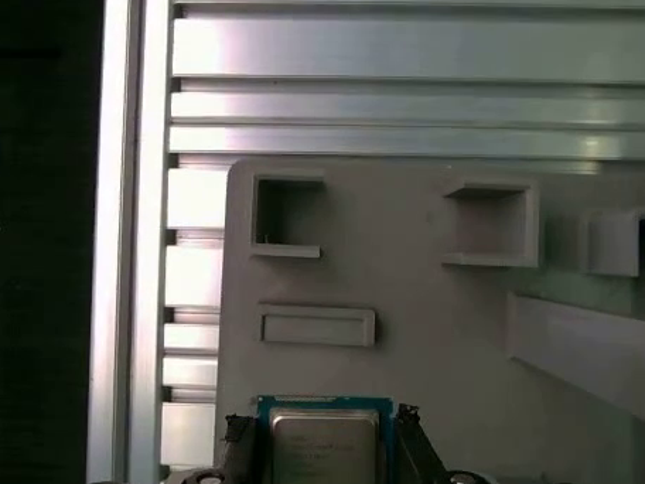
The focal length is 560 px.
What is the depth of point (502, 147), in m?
0.29
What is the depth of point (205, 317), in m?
0.29
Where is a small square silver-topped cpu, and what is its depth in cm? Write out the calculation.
Pixel: (326, 450)
Opposite edges: (272, 467), (380, 469)
Size in pixels = √((380 - 272)² + (469 - 467)²) = 108 px
Physical size ≈ 2.8 cm
Depth = focal length × physical size / size in pixels = 560 × 2.8 / 108 = 14.5 cm
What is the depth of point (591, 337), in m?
0.20
